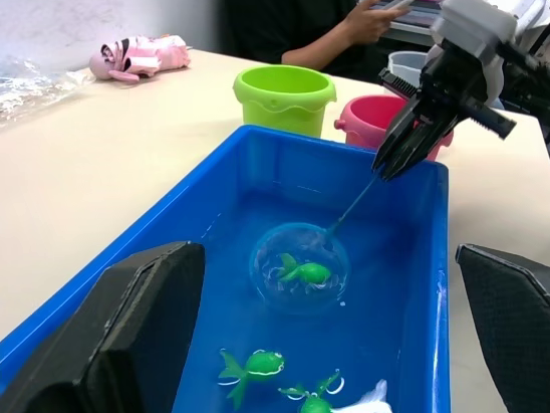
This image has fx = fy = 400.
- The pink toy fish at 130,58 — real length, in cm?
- Roughly 16.2 cm at its longest.
